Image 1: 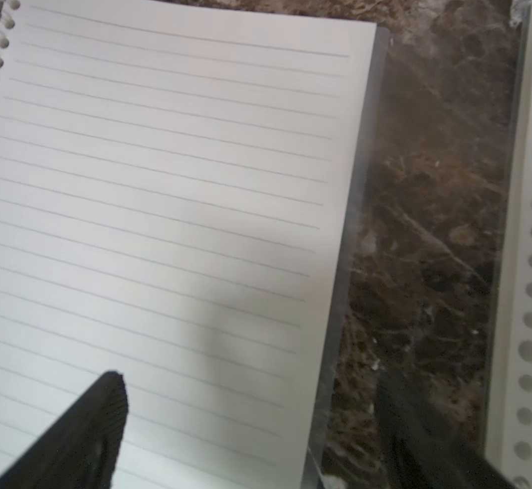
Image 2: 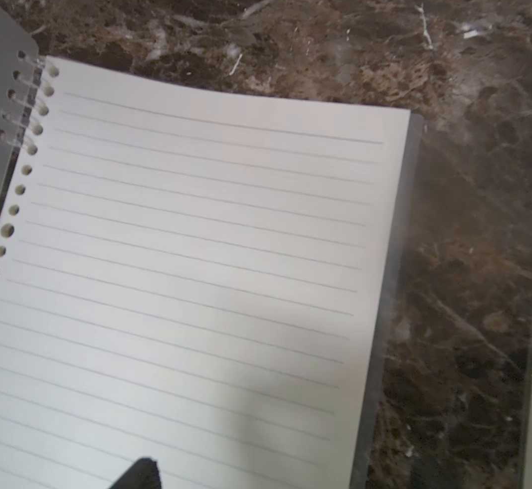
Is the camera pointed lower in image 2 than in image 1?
no

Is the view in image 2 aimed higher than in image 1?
yes

